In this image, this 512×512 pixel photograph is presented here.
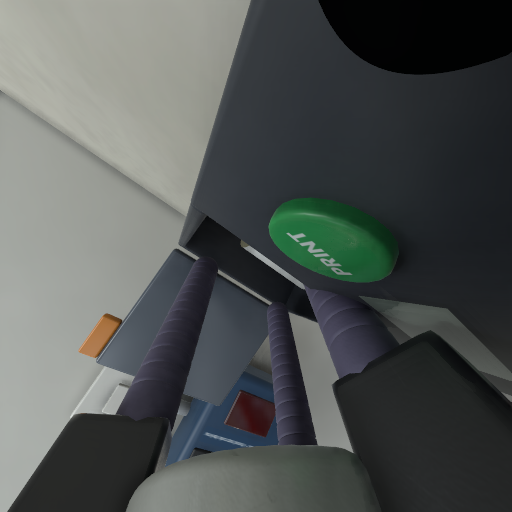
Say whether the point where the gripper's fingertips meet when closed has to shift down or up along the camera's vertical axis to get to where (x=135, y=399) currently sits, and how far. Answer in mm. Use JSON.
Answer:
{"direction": "down", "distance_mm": 31}

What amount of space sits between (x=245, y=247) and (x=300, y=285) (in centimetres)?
4.4

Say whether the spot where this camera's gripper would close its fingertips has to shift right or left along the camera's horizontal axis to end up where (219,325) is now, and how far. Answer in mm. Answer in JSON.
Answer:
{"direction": "left", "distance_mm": 36}

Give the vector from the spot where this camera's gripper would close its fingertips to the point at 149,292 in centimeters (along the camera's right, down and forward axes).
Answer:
(-8.6, 1.9, 0.7)

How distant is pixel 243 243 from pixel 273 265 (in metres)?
0.02

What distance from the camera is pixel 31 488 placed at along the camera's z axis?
0.127 ft

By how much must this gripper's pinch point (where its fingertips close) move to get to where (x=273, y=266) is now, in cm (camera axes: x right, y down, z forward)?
(0.7, -0.3, -2.5)

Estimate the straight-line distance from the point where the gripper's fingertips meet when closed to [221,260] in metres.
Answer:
0.04

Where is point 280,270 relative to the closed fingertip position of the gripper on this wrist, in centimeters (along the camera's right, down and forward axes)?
(1.2, -0.1, -2.5)

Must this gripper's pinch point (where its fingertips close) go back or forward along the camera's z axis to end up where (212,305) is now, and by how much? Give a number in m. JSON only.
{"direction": "forward", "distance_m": 0.022}

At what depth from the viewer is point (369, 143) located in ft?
0.06

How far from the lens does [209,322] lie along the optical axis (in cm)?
16.5

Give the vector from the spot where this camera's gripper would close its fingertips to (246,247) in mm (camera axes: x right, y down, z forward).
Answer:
(-9, -14, -32)

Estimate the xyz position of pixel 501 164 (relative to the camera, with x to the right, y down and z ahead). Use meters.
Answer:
(0.018, -0.007, 0.014)

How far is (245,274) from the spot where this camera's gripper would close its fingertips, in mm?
29

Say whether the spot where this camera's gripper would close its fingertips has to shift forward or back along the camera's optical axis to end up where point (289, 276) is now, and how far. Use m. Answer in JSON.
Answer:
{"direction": "back", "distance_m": 0.023}

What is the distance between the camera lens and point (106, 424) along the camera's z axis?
4.9 cm

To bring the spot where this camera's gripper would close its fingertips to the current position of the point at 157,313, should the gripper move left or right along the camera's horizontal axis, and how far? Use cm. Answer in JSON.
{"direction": "left", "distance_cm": 8.2}

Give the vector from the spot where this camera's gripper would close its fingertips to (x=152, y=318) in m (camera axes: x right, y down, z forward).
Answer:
(-0.086, 0.040, 0.011)
